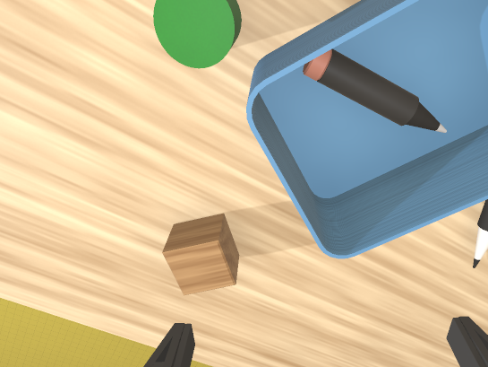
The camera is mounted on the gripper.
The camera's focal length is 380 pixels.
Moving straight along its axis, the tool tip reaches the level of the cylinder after 3.4 inches.
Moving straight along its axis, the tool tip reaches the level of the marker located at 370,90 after 4.5 inches.
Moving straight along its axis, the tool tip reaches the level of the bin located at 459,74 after 5.3 inches.
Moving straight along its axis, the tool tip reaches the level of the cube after 3.9 inches.
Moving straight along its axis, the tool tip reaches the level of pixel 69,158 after 5.2 inches.
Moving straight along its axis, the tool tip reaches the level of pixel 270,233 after 5.3 inches.
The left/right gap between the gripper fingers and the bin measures 3.5 inches to the right.
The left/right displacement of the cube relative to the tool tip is 2.5 inches to the left.
